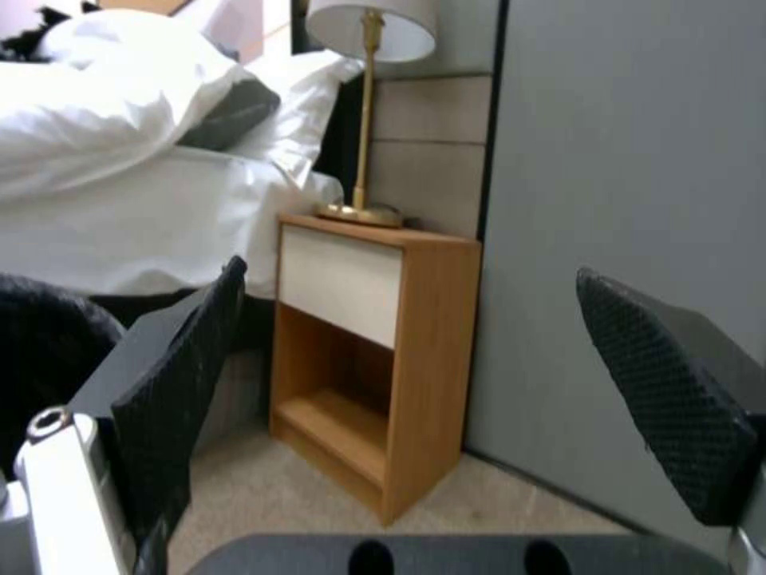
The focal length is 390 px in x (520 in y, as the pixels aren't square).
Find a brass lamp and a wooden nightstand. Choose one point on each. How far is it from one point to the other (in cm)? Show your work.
Brass lamp: at (384, 30), depth: about 92.1 cm
Wooden nightstand: at (376, 304), depth: about 73.5 cm
Difference in the image plane: about 48.1 cm
Depth difference = 92.1 - 73.5 = 18.6 cm
Total distance = sqrt(difference in the image plane^2 + depth difference^2) = sqrt(48.1^2 + 18.6^2) = 51.6 cm
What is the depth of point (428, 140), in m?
1.009
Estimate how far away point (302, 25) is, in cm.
116.7
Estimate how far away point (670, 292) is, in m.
0.770
